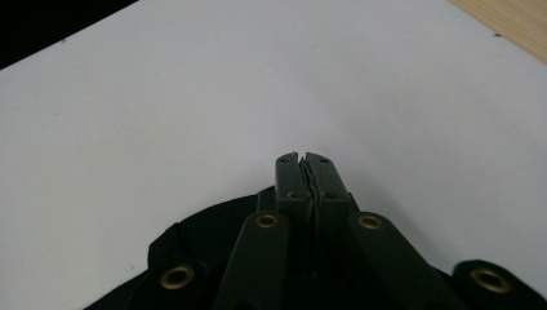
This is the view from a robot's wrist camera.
Operator: What's the z-distance of the spot at column 350, row 237 from the camera?
Options: 2.9 in | 1.7 in
Robot: 2.9 in
Operator: If I'm looking through this camera, how far away is the spot at column 210, row 100?
Options: 3.6 in | 7.2 in
Robot: 7.2 in
Operator: How far off is the bare tabletop near column 195, row 97 from whoever took this picture?
Options: 7.3 in | 4.2 in | 12.9 in | 2.4 in
Robot: 7.3 in
